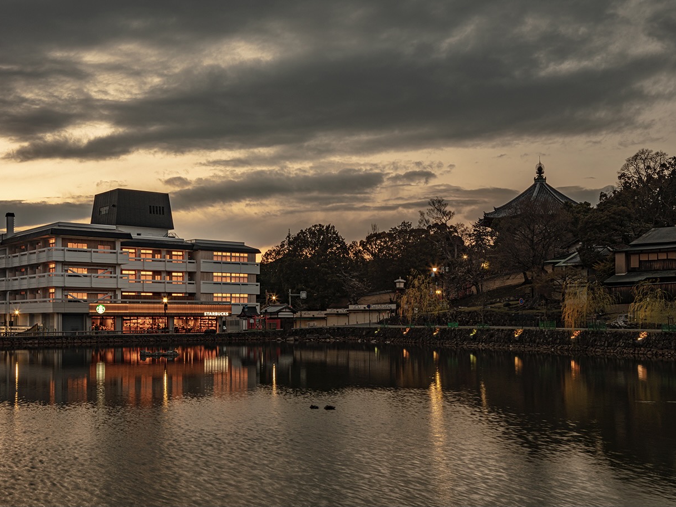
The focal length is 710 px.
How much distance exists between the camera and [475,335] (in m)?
78.2

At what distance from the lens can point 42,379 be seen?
50713mm

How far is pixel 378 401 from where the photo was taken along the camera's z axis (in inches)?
1511

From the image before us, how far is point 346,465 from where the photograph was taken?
936 inches

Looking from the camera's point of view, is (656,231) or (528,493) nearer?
(528,493)

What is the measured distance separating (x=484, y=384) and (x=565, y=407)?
392 inches

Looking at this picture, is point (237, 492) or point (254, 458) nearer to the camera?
point (237, 492)

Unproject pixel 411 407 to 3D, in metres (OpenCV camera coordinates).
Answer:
(3.77, 7.85, 35.91)

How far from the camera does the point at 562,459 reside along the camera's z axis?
23640 millimetres

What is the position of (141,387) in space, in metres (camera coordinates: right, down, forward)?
(-12.40, 8.47, 45.52)

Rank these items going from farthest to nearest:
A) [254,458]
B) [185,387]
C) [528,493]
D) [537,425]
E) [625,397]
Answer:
[185,387]
[625,397]
[537,425]
[254,458]
[528,493]

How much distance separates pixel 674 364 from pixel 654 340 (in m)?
6.71

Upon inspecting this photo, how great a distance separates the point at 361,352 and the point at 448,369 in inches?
929

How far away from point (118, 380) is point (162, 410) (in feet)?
51.4

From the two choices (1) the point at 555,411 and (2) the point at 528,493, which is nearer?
(2) the point at 528,493

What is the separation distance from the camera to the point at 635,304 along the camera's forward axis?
6466cm

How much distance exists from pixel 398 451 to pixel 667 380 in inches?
950

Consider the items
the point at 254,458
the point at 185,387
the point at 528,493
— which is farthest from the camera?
the point at 185,387

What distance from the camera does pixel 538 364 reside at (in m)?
55.7

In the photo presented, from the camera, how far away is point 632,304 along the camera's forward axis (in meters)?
65.3

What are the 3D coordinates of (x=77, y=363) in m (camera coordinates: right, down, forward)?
(-23.29, 9.86, 64.82)

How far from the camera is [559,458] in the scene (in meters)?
23.8

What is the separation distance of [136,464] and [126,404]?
1451 centimetres
